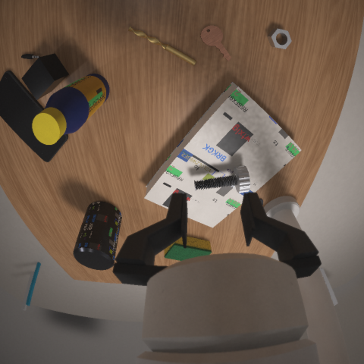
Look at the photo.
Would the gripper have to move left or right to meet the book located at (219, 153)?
right
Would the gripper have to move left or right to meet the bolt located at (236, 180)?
right
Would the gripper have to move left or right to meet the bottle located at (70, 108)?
left
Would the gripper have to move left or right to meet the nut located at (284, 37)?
right
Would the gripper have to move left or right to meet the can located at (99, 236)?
left
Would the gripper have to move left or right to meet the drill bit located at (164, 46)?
left
